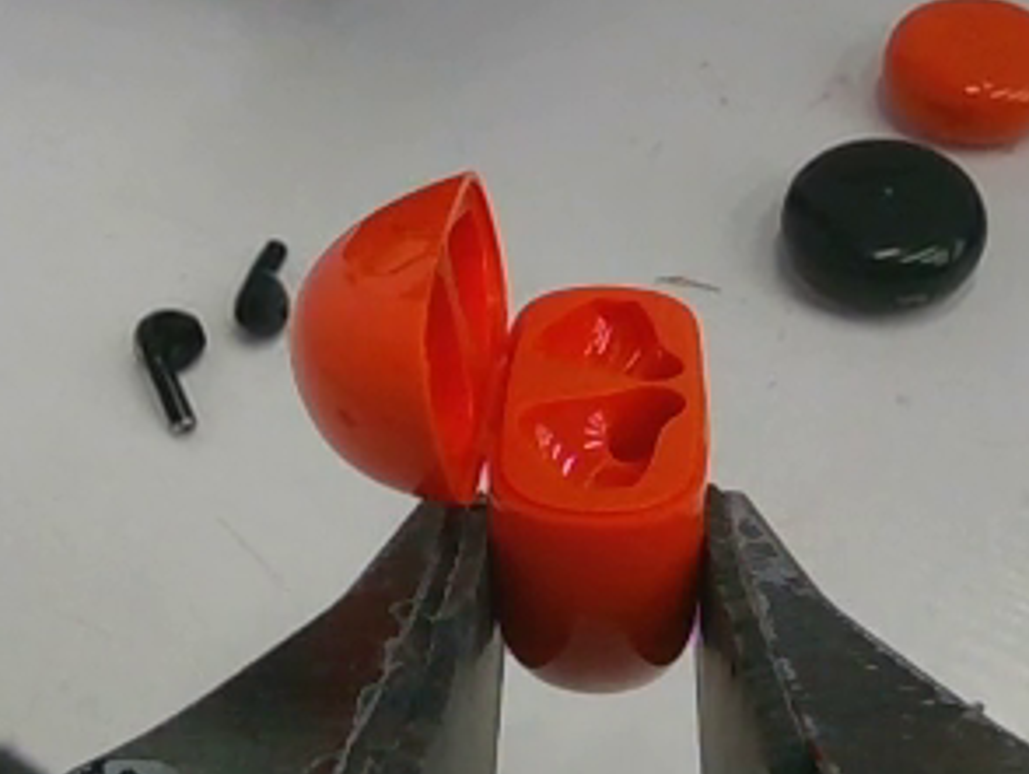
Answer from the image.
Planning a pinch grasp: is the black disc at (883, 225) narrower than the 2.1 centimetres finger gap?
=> No.
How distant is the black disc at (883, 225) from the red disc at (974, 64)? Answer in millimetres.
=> That's roughly 68 millimetres.
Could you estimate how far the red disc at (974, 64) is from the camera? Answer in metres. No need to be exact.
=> 0.36 metres.
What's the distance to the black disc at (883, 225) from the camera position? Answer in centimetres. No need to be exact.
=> Roughly 32 centimetres.
